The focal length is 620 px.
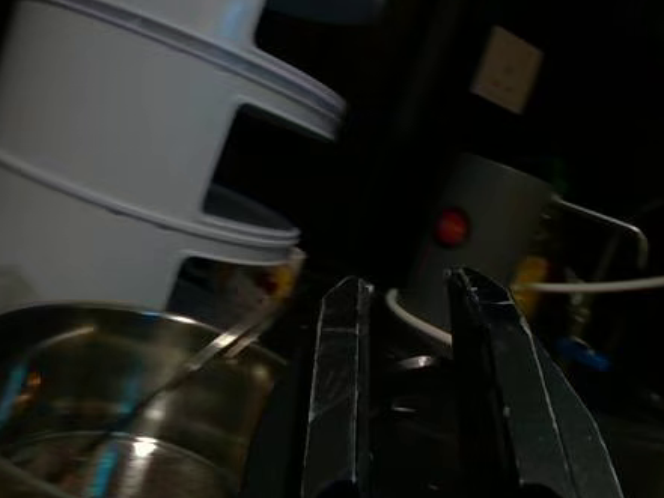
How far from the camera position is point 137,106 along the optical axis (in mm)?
348

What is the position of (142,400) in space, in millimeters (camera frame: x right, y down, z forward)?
(-81, 65, 270)

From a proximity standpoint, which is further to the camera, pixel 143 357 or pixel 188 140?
pixel 188 140

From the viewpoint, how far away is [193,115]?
0.356 metres

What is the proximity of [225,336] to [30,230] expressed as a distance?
0.162m

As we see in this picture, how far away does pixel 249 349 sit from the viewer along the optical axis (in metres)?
0.264

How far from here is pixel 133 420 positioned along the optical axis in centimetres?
27.0

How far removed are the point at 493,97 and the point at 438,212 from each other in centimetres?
19.5

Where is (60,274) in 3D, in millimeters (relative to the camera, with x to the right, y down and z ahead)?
(-154, 14, 358)

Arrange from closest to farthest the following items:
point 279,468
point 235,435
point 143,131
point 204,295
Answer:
1. point 279,468
2. point 235,435
3. point 143,131
4. point 204,295

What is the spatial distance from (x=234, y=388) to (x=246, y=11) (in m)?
0.220

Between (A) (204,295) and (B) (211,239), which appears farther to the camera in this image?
(A) (204,295)

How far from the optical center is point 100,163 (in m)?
0.350

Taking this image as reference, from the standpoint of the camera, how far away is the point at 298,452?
0.073 m

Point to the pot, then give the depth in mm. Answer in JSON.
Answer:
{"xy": [71, 455], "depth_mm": 248}

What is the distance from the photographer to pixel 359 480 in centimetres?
6.9

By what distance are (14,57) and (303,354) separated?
0.351 meters

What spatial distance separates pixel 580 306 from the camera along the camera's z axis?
0.785 m
